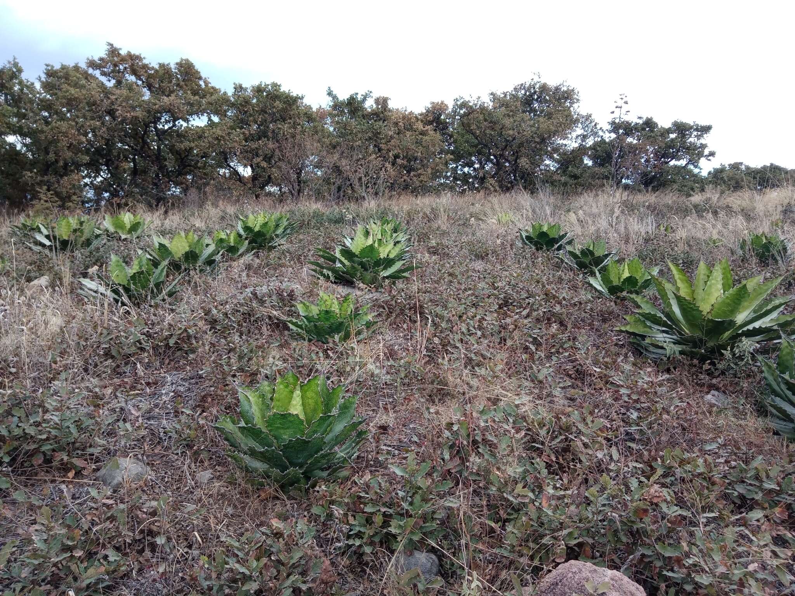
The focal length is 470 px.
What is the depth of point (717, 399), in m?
2.559
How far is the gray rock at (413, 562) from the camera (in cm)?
160.7
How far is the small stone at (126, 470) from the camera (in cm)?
194.6
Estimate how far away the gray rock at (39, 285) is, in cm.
408.6
